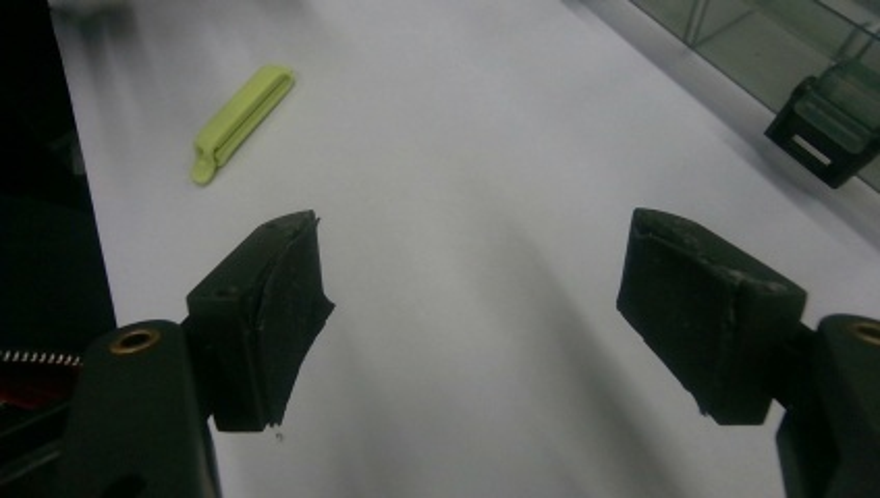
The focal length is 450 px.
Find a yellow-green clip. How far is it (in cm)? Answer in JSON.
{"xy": [266, 88], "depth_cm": 20.4}
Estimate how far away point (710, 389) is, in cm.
7.7
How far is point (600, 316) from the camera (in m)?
0.142
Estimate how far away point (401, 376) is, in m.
0.150
